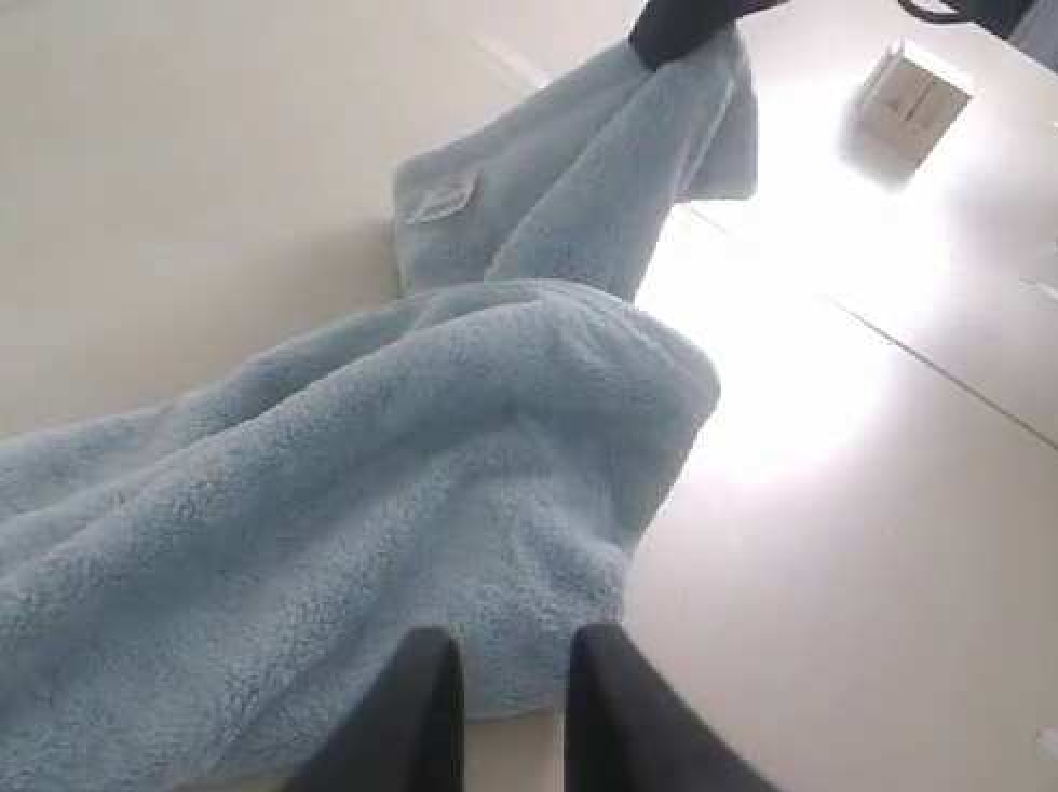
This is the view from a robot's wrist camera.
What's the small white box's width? 0.090 meters.
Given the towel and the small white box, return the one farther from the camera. The small white box.
